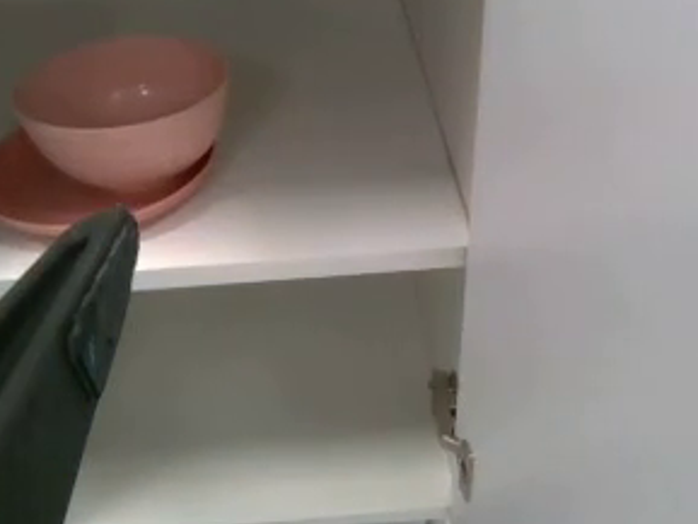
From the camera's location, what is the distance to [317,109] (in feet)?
1.897

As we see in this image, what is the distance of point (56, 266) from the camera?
106 millimetres

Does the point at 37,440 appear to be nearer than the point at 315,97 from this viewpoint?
Yes

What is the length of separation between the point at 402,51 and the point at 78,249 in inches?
21.82

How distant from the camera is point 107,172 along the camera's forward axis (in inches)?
19.87

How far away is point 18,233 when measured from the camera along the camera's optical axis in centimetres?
51.5

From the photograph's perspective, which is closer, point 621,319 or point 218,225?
point 621,319

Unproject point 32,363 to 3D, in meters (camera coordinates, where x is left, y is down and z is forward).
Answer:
(0.035, 0.011, 0.090)

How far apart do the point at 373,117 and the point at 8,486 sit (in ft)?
1.655

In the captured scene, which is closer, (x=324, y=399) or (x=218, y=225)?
(x=218, y=225)

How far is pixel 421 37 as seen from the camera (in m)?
0.612

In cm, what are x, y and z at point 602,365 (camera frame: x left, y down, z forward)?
(-10.8, 4.4, 32.9)

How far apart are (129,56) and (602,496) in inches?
16.98

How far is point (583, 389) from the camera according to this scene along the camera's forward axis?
35.3 centimetres

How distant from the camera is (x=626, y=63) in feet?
0.873

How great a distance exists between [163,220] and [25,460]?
0.433 metres

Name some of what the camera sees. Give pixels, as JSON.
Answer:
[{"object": "pink plate", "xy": [83, 196]}, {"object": "pink bowl", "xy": [121, 105]}]

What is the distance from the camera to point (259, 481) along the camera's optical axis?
0.681 m
